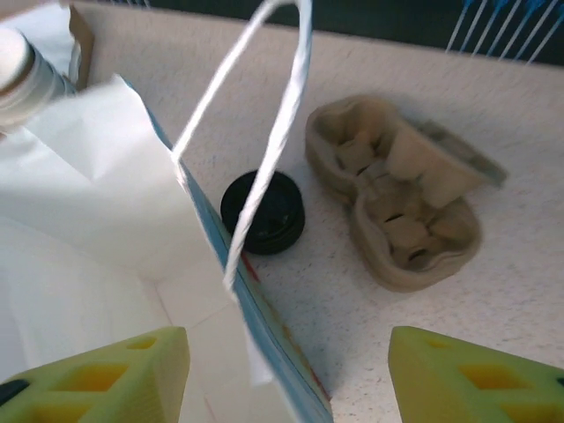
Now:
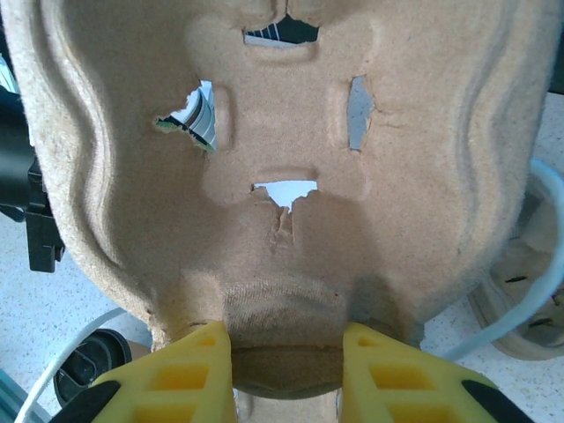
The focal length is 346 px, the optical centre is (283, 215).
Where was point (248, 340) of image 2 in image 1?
moved
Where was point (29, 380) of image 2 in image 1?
out of view
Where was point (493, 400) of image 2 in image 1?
on the gripper
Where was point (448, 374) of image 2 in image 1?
on the gripper
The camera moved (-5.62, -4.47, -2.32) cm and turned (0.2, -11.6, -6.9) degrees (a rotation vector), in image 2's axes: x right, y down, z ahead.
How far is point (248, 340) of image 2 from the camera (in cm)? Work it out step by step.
In image 1: it moved, so can't triangulate
Depth ≈ 8.3 cm
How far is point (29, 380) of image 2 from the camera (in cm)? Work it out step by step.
In image 1: out of view, so can't triangulate
Depth ≈ 48.6 cm
